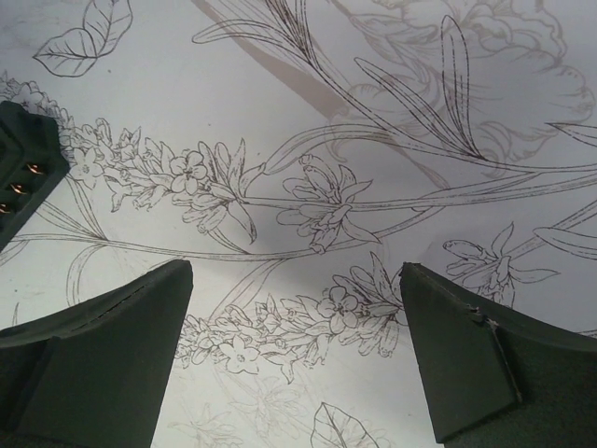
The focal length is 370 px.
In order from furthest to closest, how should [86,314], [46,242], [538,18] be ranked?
[46,242]
[538,18]
[86,314]

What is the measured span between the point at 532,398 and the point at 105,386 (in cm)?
9.0

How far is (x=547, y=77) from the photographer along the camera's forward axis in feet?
0.492

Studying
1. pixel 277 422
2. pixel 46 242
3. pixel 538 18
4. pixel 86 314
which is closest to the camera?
pixel 86 314

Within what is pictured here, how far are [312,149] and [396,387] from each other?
0.385 ft

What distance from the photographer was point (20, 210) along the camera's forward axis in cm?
19.7

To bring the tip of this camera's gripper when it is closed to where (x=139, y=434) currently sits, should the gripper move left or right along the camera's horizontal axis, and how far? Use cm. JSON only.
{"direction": "left", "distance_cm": 4.0}

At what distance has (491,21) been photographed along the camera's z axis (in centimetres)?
15.3

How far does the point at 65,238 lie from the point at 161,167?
0.072 meters

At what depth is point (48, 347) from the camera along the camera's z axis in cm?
6.6

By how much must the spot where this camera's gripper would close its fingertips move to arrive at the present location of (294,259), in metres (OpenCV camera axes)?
(0.002, -0.002, 0.028)

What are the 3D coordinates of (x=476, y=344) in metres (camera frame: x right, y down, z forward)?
(0.042, 0.029, 0.088)

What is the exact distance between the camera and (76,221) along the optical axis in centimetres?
20.2

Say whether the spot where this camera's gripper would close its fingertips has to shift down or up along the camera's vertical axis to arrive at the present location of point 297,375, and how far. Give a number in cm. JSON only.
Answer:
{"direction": "down", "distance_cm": 5.5}

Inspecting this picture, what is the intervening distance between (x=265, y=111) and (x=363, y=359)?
4.99 inches

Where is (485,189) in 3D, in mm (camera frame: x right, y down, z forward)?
(79, -16, 157)

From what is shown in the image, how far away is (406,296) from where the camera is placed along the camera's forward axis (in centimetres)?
14.8

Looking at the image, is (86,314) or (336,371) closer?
(86,314)

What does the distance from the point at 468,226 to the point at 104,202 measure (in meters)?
0.184

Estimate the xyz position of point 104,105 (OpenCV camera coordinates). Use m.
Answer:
(-0.106, -0.065, 0.195)

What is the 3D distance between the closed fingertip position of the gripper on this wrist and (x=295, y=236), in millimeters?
30

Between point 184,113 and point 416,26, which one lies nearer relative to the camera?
point 416,26

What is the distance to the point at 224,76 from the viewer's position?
17.9 cm

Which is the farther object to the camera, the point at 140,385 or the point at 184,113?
the point at 184,113

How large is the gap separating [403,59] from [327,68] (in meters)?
0.034

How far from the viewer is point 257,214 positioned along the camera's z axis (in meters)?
0.179

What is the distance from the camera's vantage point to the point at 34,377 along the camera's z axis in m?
0.062
